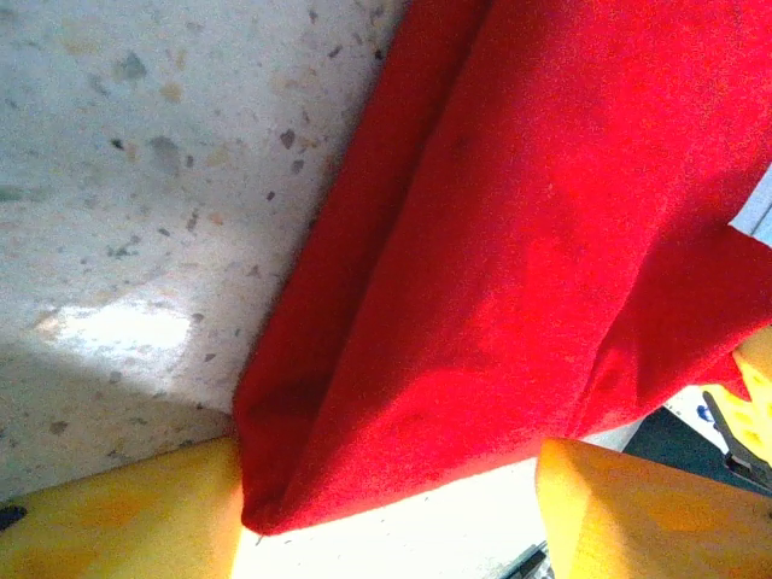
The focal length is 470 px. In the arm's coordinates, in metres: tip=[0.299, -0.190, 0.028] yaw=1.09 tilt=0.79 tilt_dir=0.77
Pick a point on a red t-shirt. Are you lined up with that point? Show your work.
Red t-shirt: pixel (532, 243)
Going straight down, the gripper lands at: (375, 445)
Gap right in the picture ≈ 0.050 m
Gap up in the picture ≈ 0.025 m
Picture right, in the arm's axes = (cos(yaw), sin(yaw)) = (cos(1.09), sin(1.09)) = (0.462, 0.887)
Picture up, in the arm's axes = (-sin(yaw), cos(yaw)) = (-0.887, 0.462)
Move = gap right × picture right + gap up × picture up = 0.050 × (0.462, 0.887) + 0.025 × (-0.887, 0.462) = (0.001, 0.056) m
Target = tip + move = (0.299, -0.190) + (0.001, 0.056) = (0.300, -0.134) m
Length of the move = √(0.001² + 0.056²) = 0.056 m
Lined up (within 0.02 m)? 0.056 ≥ 0.02, so no
